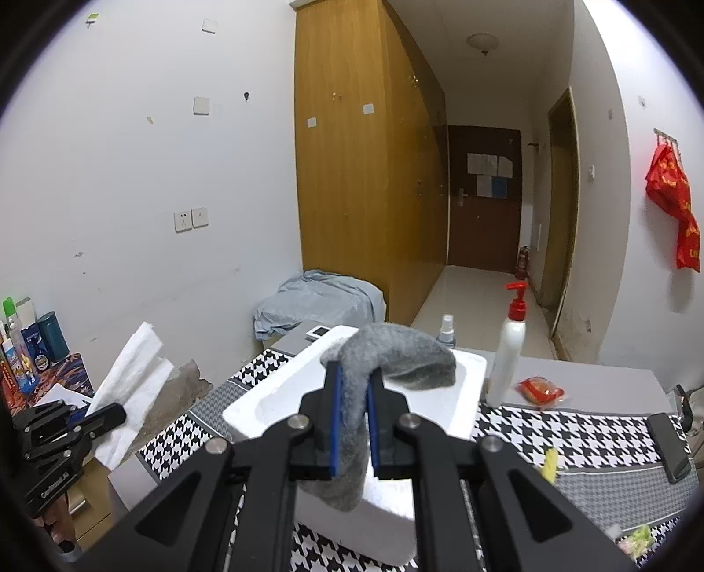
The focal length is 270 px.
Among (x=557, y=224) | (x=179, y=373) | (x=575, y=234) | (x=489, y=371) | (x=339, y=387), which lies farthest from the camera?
(x=557, y=224)

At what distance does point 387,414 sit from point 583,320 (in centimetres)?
184.5

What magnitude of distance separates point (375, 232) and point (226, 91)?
1.118 meters

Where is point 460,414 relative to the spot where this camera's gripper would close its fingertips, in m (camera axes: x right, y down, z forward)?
(0.079, 0.049, 0.047)

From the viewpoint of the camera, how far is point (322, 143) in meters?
1.373

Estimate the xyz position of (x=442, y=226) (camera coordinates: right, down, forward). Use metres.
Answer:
(1.113, -0.907, 3.131)

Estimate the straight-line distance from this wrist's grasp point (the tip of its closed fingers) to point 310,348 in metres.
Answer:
0.154

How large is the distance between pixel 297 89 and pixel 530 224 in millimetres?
3299

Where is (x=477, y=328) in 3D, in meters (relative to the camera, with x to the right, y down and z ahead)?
(1.048, 0.243, 2.093)

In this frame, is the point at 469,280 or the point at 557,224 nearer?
the point at 557,224

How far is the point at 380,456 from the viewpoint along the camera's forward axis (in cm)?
6.4

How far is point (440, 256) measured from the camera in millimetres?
3230

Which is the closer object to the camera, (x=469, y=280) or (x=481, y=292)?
(x=481, y=292)

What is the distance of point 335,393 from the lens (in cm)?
8.7

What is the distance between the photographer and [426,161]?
2.039 m

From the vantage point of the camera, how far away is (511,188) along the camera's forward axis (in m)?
2.977

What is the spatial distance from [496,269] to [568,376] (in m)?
3.550

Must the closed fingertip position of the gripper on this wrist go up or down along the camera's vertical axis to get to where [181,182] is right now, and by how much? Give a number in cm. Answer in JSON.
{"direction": "up", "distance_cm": 52.3}

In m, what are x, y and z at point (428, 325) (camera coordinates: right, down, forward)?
(0.637, 0.215, 2.191)

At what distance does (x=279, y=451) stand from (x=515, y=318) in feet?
1.208

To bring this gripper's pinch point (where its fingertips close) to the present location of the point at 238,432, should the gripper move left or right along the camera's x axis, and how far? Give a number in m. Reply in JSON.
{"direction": "left", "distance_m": 0.086}

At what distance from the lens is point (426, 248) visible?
236.4 centimetres

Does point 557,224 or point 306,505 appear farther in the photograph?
point 557,224

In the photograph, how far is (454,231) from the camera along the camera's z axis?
3588 millimetres

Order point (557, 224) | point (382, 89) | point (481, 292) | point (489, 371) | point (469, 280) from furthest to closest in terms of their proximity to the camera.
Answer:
point (469, 280)
point (481, 292)
point (557, 224)
point (382, 89)
point (489, 371)

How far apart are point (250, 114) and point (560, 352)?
2517 mm

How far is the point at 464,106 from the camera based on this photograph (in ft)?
9.170
